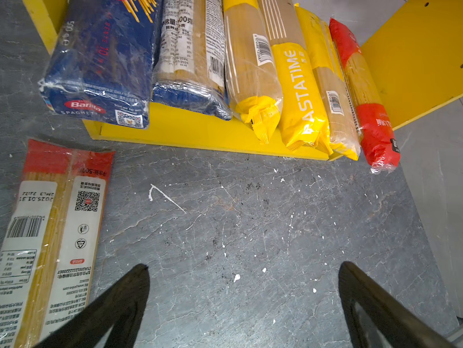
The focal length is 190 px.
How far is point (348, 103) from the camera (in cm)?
31.9
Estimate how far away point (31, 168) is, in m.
0.23
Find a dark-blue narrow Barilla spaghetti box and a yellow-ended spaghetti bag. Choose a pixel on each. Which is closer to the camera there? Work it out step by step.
Dark-blue narrow Barilla spaghetti box: at (95, 83), depth ≈ 14.1 cm
Yellow-ended spaghetti bag: at (253, 87), depth ≈ 20.7 cm
Comparison: 14.1 < 20.7
Answer: dark-blue narrow Barilla spaghetti box
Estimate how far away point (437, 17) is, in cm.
32.2
